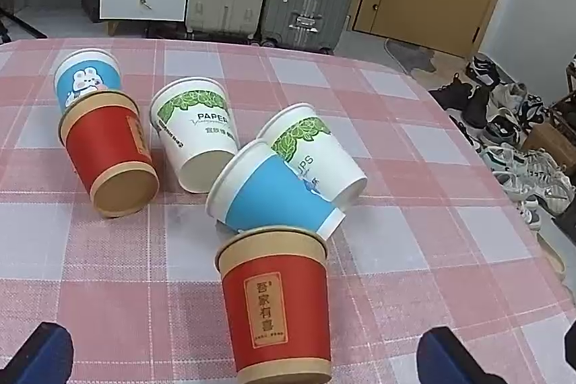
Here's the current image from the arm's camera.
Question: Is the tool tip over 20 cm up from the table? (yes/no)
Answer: no

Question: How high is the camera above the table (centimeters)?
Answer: 24.4 cm

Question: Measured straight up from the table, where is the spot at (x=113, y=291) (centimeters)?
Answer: 0.0 cm

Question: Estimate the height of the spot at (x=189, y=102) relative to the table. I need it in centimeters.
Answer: 6.2 cm

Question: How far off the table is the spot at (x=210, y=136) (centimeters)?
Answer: 5.4 cm

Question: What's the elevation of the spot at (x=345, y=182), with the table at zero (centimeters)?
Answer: 4.9 cm

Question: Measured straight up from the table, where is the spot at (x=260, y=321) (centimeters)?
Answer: 5.3 cm

